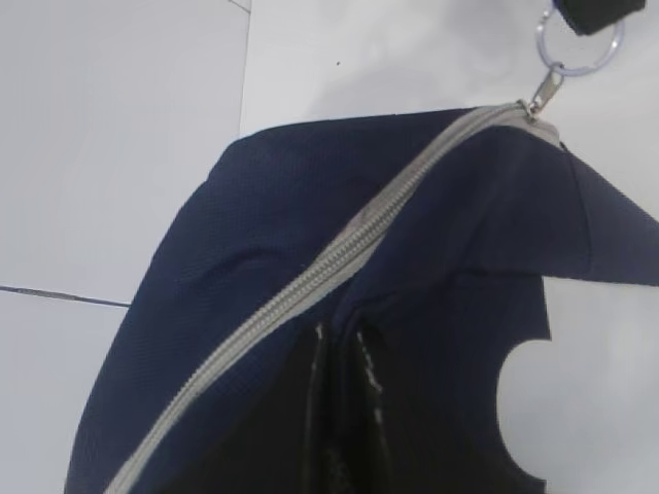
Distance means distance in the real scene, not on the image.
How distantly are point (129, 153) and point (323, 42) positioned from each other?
225mm

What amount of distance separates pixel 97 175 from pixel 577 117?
15.49 inches

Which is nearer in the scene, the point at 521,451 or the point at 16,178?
the point at 521,451

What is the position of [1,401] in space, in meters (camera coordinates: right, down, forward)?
(-0.248, 0.130, 0.386)

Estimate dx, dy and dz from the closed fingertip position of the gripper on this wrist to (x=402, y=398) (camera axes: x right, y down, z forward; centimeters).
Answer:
(0.9, -0.7, -3.5)

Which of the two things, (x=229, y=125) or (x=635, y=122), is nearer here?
(x=635, y=122)

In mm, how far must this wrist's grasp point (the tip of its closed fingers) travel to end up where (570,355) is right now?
211

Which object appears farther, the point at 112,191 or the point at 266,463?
the point at 112,191

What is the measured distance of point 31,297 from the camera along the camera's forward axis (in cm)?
41.1

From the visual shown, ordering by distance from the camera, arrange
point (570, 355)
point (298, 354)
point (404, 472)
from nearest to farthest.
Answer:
point (404, 472) < point (298, 354) < point (570, 355)

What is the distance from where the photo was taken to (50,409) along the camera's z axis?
16.09 inches

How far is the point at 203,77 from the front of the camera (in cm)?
56.4

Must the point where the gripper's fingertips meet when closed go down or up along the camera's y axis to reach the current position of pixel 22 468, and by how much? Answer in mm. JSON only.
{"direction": "down", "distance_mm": 147}

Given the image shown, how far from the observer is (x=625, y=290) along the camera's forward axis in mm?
271

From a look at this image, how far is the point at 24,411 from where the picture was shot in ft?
1.297

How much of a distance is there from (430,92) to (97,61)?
0.314 m

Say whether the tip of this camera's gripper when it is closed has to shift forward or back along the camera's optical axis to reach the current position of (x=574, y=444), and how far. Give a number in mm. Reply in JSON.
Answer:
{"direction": "forward", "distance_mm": 149}

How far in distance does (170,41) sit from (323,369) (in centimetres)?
52.9

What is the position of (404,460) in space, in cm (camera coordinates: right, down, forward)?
(1.0, 3.1, 6.8)

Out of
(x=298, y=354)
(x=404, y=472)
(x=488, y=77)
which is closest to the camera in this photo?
(x=404, y=472)

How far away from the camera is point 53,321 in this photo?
0.419 metres

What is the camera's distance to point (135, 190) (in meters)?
0.487

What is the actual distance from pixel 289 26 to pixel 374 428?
575 mm

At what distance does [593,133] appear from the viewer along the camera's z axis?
0.302m

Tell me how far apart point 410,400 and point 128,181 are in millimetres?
455

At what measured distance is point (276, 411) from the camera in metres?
0.081

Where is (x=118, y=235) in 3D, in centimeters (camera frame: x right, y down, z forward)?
(-19.4, 0.4, 46.9)
